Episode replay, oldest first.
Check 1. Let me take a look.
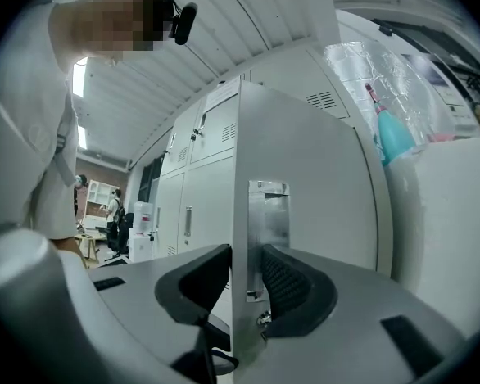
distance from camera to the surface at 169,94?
1.44 meters
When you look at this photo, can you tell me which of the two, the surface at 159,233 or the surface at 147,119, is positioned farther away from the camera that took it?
the surface at 147,119
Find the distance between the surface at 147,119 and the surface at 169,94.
0.84 meters
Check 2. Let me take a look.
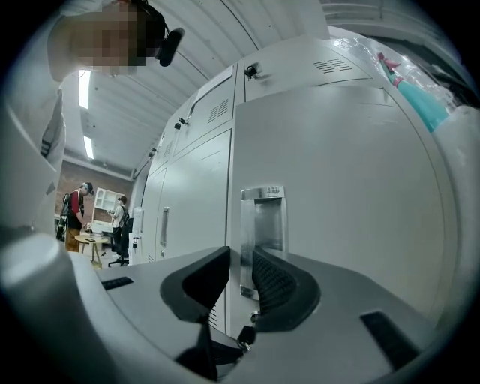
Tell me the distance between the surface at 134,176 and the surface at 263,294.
5.22 meters
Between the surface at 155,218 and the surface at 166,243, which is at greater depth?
the surface at 155,218
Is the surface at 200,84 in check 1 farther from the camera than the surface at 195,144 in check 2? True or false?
true
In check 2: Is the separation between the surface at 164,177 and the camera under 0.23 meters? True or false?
false
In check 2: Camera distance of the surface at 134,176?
3.35 meters
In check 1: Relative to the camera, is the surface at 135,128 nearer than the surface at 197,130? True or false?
false
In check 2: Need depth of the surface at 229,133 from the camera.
0.21 meters
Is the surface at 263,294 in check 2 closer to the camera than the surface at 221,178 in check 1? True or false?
true
